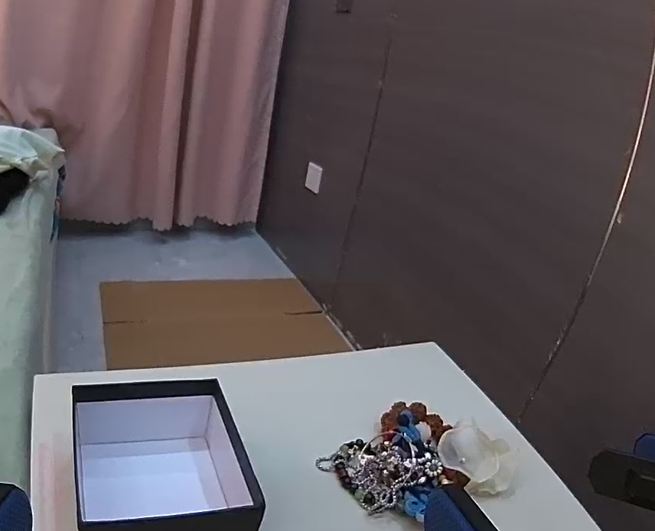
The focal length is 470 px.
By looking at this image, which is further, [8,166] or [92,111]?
[92,111]

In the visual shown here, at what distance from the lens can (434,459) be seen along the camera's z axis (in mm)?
333

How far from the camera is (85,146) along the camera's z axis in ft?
4.831

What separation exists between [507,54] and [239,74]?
1.041 metres

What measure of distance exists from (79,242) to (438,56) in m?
1.368

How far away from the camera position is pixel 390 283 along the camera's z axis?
1.208m

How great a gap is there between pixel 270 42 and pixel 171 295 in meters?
1.007

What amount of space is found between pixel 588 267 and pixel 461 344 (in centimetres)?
35.5

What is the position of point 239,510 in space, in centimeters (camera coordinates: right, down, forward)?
(-4.4, 13.2, 22.6)

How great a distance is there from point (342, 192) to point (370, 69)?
37.8cm

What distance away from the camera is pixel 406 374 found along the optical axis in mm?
482

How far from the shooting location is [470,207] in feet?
3.176

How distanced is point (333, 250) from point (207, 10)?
933mm

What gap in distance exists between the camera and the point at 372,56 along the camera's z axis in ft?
4.085

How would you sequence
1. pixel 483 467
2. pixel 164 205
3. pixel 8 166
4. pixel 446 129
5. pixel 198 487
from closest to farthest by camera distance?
1. pixel 198 487
2. pixel 483 467
3. pixel 8 166
4. pixel 446 129
5. pixel 164 205

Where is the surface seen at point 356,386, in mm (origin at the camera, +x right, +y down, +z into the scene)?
(30, 115, 447)

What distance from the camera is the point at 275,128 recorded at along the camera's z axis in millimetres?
1804

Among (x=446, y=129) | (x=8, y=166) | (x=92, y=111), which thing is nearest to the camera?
(x=8, y=166)

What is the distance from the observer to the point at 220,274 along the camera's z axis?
1568 millimetres

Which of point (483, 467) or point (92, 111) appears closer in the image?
point (483, 467)

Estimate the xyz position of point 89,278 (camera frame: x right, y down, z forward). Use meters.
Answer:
(-0.748, 0.024, 1.359)

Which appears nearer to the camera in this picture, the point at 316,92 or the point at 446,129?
the point at 446,129

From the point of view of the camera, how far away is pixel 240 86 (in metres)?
1.621
